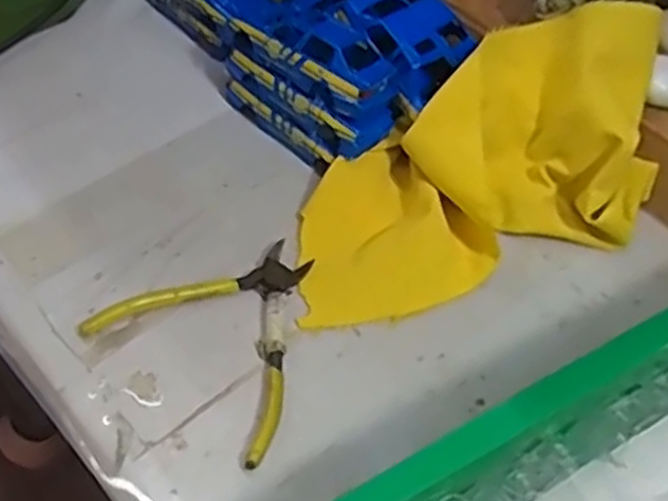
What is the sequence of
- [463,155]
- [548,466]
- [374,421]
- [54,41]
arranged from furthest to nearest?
[54,41] > [463,155] > [374,421] > [548,466]

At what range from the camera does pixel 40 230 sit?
1.660 feet

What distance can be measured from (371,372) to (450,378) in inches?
1.94

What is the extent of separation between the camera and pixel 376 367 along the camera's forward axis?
506mm

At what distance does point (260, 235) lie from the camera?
0.544m

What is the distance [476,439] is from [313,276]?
0.557 feet

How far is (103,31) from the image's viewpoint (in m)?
0.643

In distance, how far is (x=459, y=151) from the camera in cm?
55.5

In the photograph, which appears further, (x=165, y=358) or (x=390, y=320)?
(x=390, y=320)

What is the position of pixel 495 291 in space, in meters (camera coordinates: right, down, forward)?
(0.102, 0.026, 0.563)

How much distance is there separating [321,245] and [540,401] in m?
0.179

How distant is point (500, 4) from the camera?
26.43 inches

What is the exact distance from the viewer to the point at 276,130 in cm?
60.0

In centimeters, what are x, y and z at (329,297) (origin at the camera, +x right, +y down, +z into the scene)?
(-0.5, 3.0, 52.9)

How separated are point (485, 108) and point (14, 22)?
0.368m

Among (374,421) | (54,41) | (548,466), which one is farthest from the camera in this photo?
(54,41)

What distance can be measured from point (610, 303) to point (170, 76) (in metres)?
0.355

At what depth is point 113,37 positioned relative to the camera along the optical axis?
0.638 metres

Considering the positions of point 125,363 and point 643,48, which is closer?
point 125,363

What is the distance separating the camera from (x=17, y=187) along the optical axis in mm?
521

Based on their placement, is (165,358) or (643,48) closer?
(165,358)

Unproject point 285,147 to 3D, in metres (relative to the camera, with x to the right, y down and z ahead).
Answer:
(-0.038, -0.078, 0.603)
